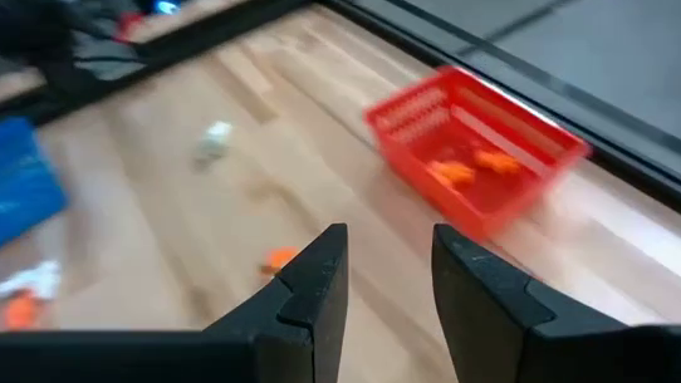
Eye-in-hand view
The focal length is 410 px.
The point at <274, 23> is how far from the camera (inches)? Round it. Answer in JSON.
=> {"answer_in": 24}
What's the range from the camera to the point at <224, 29> (inches)? Round it. Answer in JSON.
=> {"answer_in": 23}
Work out how far the point at <562, 310> is from the point at <224, 29>. Use inches. Round it. Answer in JSON.
=> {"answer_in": 24}
I'd like the distance from the camera to the point at <528, 18>. Use inches. Round it. Answer in JSON.
=> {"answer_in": 80}
